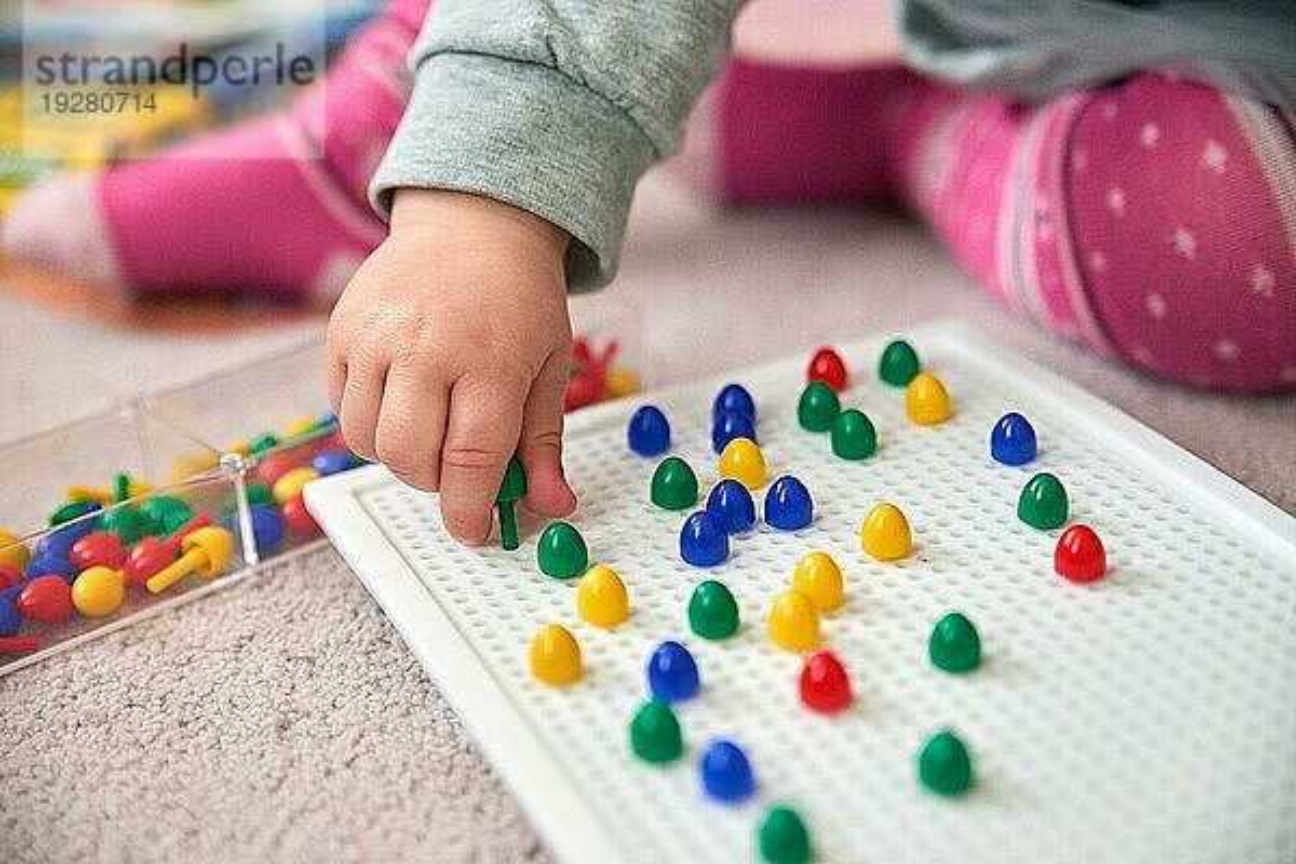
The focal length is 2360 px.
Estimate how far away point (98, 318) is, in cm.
71.8
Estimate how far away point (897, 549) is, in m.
0.512
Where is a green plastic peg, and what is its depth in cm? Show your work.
Location: (508, 500)
Opposite edges: (506, 549), (515, 456)
Apparent size = sqrt((515 - 506)^2 + (549 - 456)^2) = 93 px
Real size: about 2.1 cm
Distance = focal length * real size / apparent size = 2360 * 2.1 / 93 = 53.3 cm
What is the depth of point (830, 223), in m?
0.776
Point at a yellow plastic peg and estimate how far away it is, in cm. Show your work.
Location: (195, 558)
Opposite edges: (150, 588), (232, 534)
Apparent size = sqrt((232 - 150)^2 + (588 - 534)^2) = 98 px
Real size: about 2.3 cm
Distance = focal length * real size / apparent size = 2360 * 2.3 / 98 = 55.4 cm
